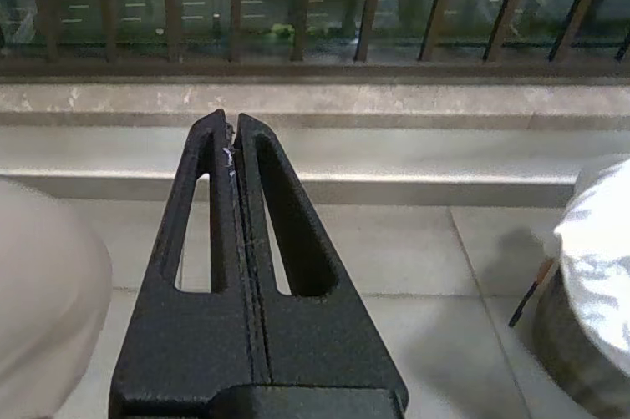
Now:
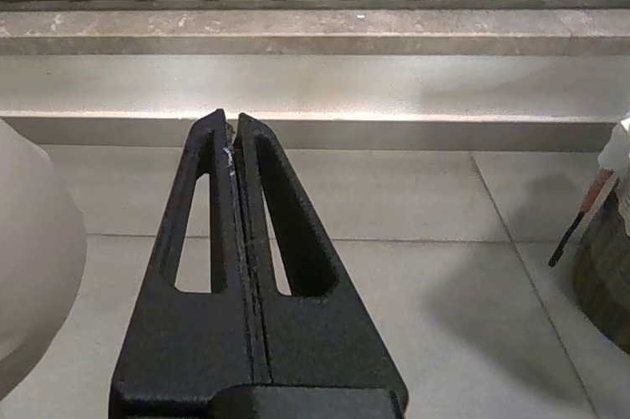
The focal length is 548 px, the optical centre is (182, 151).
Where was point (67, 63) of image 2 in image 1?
[83, 130]
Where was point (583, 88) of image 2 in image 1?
[548, 154]
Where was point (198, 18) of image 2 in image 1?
[201, 94]
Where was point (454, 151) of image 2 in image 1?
[433, 207]
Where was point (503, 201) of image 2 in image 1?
[475, 256]
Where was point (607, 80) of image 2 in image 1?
[570, 148]
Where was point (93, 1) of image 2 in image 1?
[107, 77]
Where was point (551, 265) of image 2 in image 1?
[510, 325]
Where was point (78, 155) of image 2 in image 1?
[92, 210]
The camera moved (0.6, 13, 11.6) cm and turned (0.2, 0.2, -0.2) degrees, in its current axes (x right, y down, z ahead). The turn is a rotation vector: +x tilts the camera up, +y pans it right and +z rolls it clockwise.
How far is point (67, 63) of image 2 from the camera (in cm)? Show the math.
Match in image 1: (83, 130)
Lens distortion: small
Corrected for the turn = (83, 130) rotated by (-0.2, -0.2, 0.2) degrees = (81, 132)
Shift in y = 132 - 63 = 69 px
Pixels from centre = 132 - 151 = -19 px
Depth = (focal length * move down - pixels from centre * move ahead) / shift = (548 * 13 - (-19) * 11.6) / 69 = (7124 - (-220.4)) / 69 = 7344.4 / 69 = 106.4 cm
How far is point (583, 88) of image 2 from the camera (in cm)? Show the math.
Match in image 1: (548, 154)
Lens distortion: small
Corrected for the turn = (548, 154) rotated by (-0.2, -0.2, 0.2) degrees = (545, 157)
Shift in y = 157 - 88 = 69 px
Pixels from centre = 157 - 151 = 6 px
Depth = (focal length * move down - pixels from centre * move ahead) / shift = (548 * 13 - 6 * 11.6) / 69 = (7124 - 69.6) / 69 = 7054.4 / 69 = 102.2 cm
